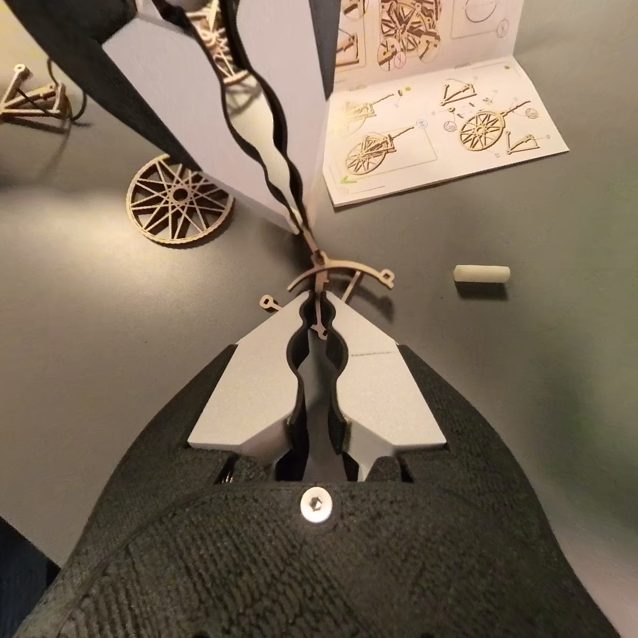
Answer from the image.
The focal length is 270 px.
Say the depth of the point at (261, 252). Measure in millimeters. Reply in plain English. The point at (261, 252) is at a depth of 161 mm.
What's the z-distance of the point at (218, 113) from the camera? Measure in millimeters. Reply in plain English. In camera coordinates, the point at (218, 113) has a depth of 97 mm.
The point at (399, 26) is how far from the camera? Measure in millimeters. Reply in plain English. The range from the camera to the point at (399, 26) is 175 mm.
